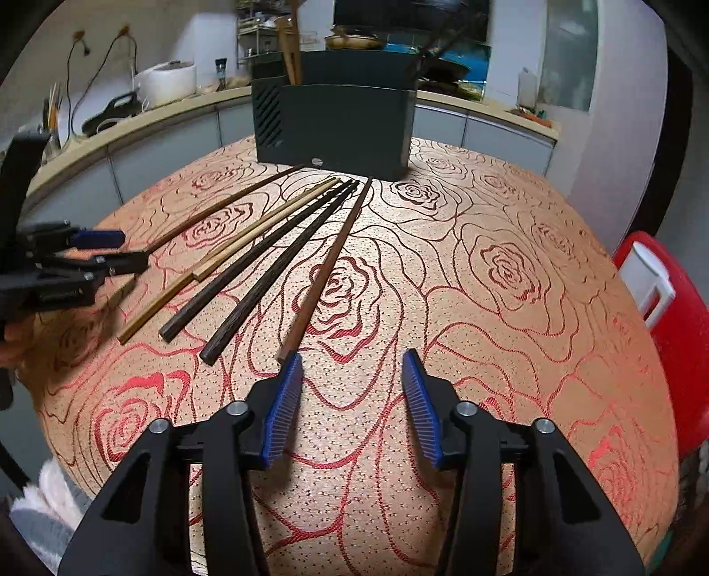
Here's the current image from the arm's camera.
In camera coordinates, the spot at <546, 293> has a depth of 0.179 m.
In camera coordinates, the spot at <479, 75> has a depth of 1.043 m.
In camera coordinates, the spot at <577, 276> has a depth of 0.200 m.
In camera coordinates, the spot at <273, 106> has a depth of 0.282 m.
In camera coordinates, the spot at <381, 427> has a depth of 0.109 m.
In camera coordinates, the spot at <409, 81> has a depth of 0.246 m.
